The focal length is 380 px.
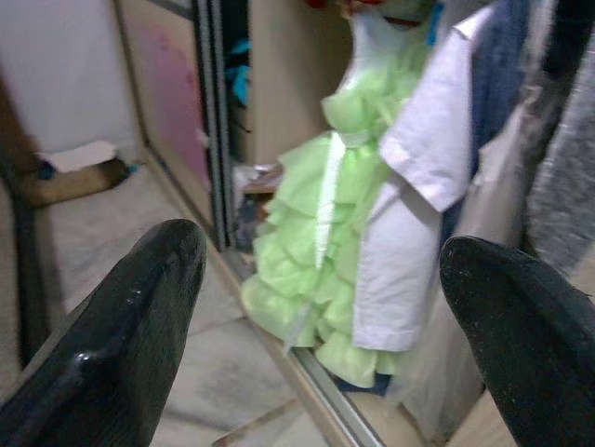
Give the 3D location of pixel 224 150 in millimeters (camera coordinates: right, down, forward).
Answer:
(-192, -184, 950)

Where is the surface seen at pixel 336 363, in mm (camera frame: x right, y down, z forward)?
(60, 237, 642)

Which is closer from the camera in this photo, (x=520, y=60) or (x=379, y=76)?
(x=520, y=60)

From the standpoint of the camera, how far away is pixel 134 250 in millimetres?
77

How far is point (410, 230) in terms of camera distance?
1.724ft

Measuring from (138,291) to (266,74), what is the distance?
0.949 metres

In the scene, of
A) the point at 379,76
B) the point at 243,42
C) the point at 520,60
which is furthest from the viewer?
the point at 243,42

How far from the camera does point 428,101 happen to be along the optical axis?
44.1cm

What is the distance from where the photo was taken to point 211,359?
37.14 inches

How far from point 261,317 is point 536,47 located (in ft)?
2.182

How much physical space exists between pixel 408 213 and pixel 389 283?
4.36 inches

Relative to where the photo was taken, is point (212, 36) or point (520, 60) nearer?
point (520, 60)

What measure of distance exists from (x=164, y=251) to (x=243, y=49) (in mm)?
941

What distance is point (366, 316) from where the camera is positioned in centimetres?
58.1

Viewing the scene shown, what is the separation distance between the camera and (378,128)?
2.036ft

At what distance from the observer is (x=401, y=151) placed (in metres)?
0.469

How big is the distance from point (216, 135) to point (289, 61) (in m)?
0.264

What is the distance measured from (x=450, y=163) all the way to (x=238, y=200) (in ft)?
2.222

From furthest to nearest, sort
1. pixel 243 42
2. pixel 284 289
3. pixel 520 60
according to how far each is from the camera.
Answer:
pixel 243 42 → pixel 284 289 → pixel 520 60

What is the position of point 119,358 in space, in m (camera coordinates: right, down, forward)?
(-0.027, 0.020, 0.057)

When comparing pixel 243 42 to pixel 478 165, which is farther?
pixel 243 42

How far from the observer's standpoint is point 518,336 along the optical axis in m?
0.071

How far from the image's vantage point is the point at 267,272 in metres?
0.783
